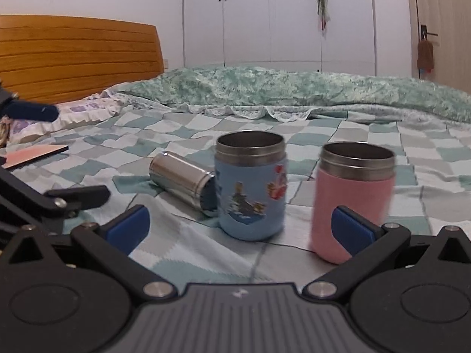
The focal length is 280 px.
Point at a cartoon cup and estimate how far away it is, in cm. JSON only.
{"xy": [249, 188], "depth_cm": 28.8}
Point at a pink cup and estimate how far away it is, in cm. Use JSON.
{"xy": [353, 193], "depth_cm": 23.3}
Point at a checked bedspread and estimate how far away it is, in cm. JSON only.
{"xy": [466, 171], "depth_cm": 44.8}
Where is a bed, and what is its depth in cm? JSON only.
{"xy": [446, 171], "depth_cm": 46.7}
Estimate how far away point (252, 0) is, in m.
2.219
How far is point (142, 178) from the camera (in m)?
0.472
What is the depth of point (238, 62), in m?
2.410
